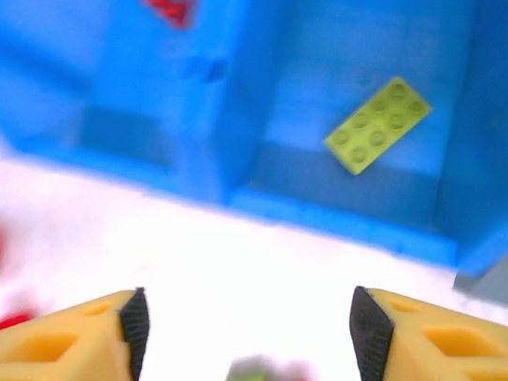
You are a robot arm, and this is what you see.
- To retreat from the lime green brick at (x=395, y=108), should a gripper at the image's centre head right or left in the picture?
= left
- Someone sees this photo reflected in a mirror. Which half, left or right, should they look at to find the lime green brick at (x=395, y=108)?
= left
